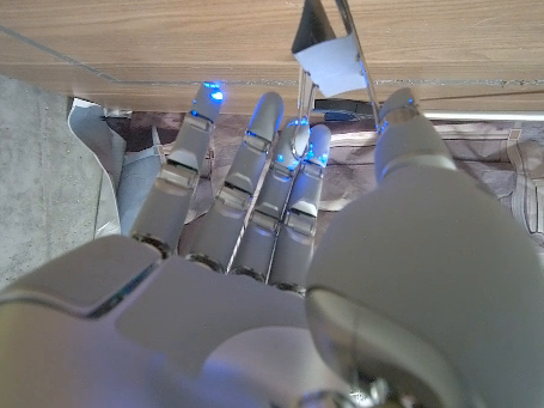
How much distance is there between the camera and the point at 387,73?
1.277 ft

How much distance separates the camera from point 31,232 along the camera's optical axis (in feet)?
1.961

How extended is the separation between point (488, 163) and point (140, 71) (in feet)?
2.538

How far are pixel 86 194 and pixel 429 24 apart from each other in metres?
0.833

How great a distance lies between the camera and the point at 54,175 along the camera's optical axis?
644 millimetres

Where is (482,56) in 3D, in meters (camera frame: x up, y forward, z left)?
(0.161, 0.322, -0.249)

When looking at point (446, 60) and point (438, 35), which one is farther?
point (446, 60)

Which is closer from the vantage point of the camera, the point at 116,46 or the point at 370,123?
the point at 116,46

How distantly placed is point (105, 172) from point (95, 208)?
134 millimetres

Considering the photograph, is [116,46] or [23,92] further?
[23,92]

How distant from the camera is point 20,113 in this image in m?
0.562

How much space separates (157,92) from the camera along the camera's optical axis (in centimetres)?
57.0

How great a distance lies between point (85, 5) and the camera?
26.7cm

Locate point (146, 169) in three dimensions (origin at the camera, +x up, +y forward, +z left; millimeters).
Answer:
(92, 768, 364)

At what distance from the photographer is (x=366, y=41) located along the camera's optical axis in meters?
0.301

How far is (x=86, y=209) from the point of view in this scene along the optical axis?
74.1 centimetres

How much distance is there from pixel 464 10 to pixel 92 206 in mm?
881
